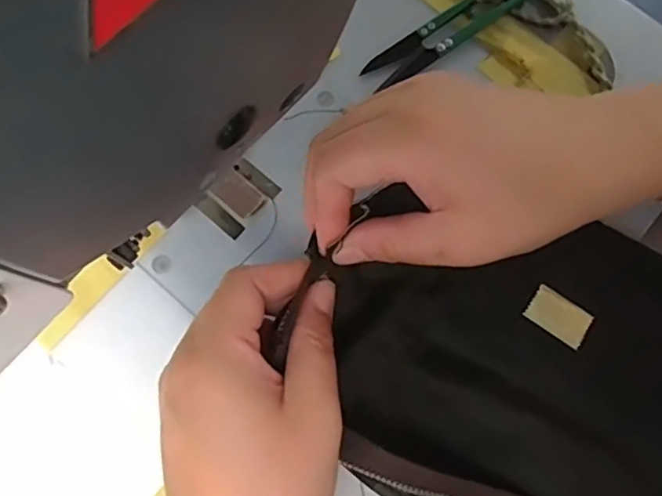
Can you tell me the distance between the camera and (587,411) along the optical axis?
268 millimetres

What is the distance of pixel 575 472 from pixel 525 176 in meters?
0.138

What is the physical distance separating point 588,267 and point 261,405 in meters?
0.171

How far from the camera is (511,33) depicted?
30.9 cm

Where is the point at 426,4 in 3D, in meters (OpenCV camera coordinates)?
(0.053, -0.135, 0.314)

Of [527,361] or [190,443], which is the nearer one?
[190,443]

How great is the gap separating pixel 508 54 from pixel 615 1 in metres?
0.075

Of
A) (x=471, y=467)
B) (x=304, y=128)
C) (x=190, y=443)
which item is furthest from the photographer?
(x=304, y=128)

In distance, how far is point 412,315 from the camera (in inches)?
10.75

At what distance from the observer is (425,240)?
0.221m

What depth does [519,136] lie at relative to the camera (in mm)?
210

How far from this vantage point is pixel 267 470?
20.0 cm

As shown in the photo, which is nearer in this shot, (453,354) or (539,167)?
(539,167)

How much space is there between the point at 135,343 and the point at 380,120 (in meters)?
0.157

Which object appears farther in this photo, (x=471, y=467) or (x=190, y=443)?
(x=471, y=467)

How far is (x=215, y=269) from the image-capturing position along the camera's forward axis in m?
0.285

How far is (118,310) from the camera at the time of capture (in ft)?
0.918

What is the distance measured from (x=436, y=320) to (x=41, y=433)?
0.182 meters

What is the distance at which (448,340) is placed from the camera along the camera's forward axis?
27.3cm

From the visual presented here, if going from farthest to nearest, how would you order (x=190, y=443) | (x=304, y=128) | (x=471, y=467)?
(x=304, y=128)
(x=471, y=467)
(x=190, y=443)

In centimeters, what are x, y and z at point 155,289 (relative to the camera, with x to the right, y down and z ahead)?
(-8.2, 1.9, 28.2)

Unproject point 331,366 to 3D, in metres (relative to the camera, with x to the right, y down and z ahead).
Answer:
(0.001, 0.045, 0.230)
